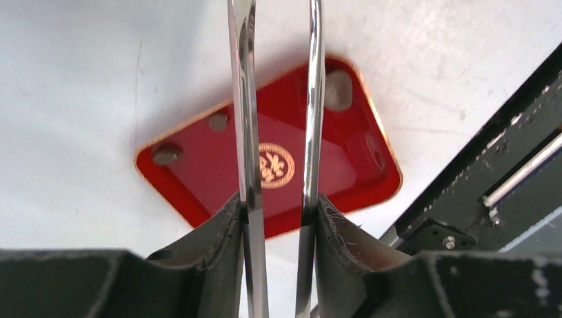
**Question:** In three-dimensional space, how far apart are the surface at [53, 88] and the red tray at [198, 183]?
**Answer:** 166 mm

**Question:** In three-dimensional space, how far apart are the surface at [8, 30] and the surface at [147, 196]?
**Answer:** 200 mm

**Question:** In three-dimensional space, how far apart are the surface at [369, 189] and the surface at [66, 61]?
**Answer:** 317 mm

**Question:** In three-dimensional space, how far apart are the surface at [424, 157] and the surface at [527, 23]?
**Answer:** 133 mm

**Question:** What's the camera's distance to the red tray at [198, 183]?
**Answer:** 339 mm

